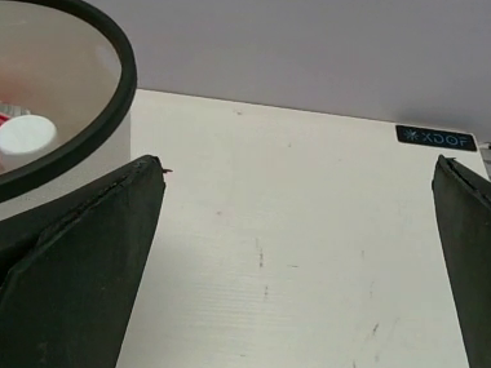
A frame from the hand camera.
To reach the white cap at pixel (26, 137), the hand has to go left.
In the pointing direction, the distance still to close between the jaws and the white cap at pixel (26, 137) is 81 millimeters.
